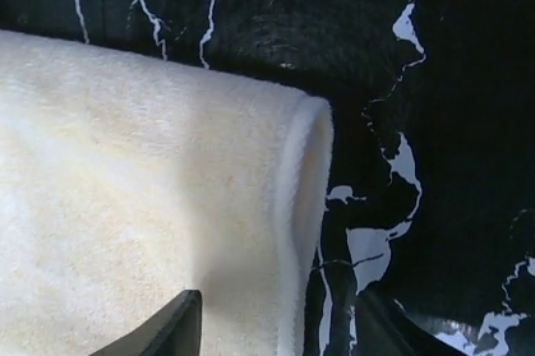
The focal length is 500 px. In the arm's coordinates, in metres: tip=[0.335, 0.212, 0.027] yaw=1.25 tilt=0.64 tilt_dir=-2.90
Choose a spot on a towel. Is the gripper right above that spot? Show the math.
Towel: pixel (61, 183)
Going straight down, the gripper lands at: (277, 304)
Gap right in the image ~ -0.065 m
Gap up in the image ~ 0.034 m
Image right, in the arm's axes = (cos(yaw), sin(yaw)) = (cos(1.25), sin(1.25)) = (0.315, 0.949)
Image up, in the arm's axes = (-sin(yaw), cos(yaw)) = (-0.949, 0.315)
Move = gap right * image right + gap up * image up = -0.065 * (0.315, 0.949) + 0.034 * (-0.949, 0.315) = (-0.053, -0.051) m
New position = tip + move = (0.335, 0.212) + (-0.053, -0.051) = (0.282, 0.161) m
Distance to move = sqrt((-0.053)**2 + (-0.051)**2) = 0.074 m
Lined up (within 0.02 m)? 0.074 >= 0.02, so no
